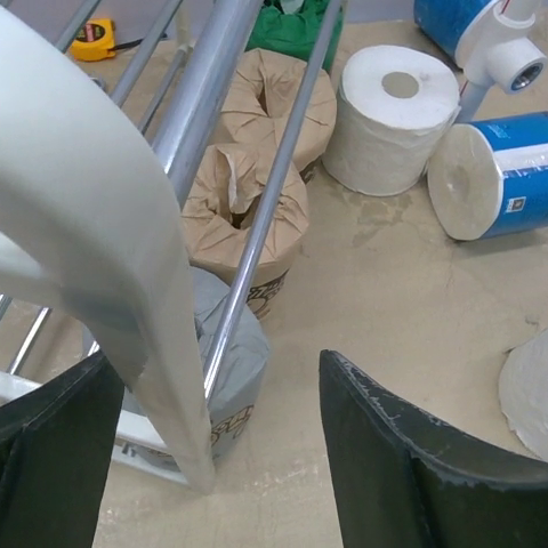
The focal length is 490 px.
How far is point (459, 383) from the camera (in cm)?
43.4
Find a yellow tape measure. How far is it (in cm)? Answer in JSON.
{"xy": [91, 48], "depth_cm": 59.0}
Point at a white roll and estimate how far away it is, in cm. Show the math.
Location: (397, 96)
Edges: (376, 195), (409, 49)
Size in pixels = sqrt((409 - 376)^2 + (195 - 49)^2) = 150 px
True size: about 14.4 cm
Distance = focal length * true size / size in pixels = 490 * 14.4 / 150 = 47.0 cm
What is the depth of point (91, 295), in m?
0.072
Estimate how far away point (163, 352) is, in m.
0.094
